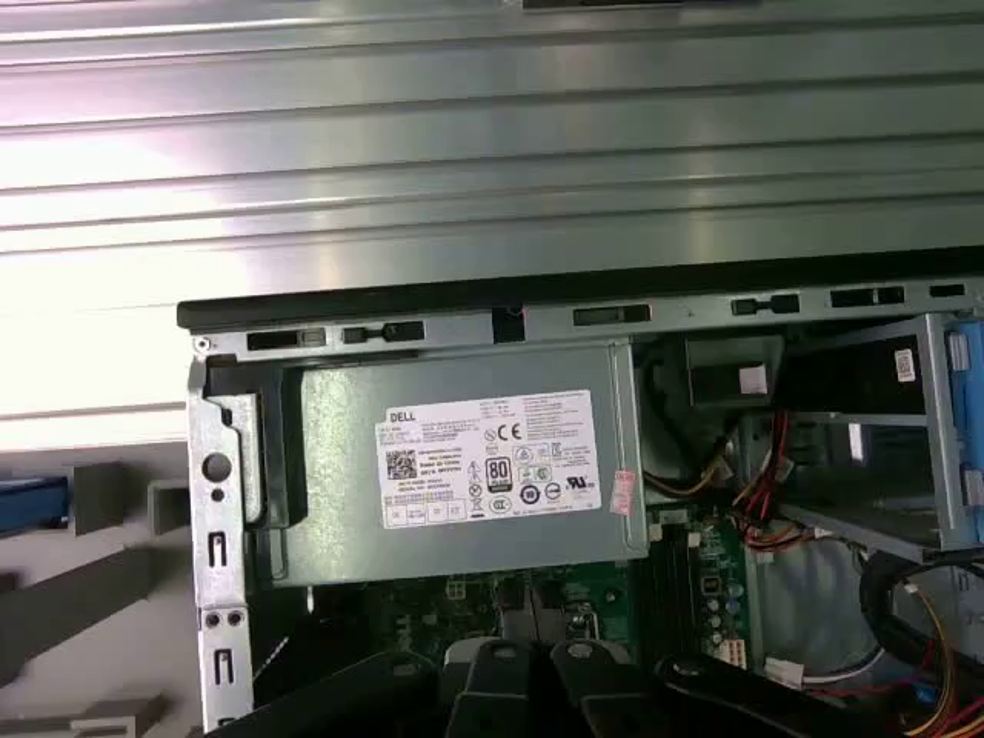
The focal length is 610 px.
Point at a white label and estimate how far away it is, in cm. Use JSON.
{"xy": [497, 457], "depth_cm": 21.6}
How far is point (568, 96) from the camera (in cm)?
38.5
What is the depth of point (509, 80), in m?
0.384
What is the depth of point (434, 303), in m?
0.207
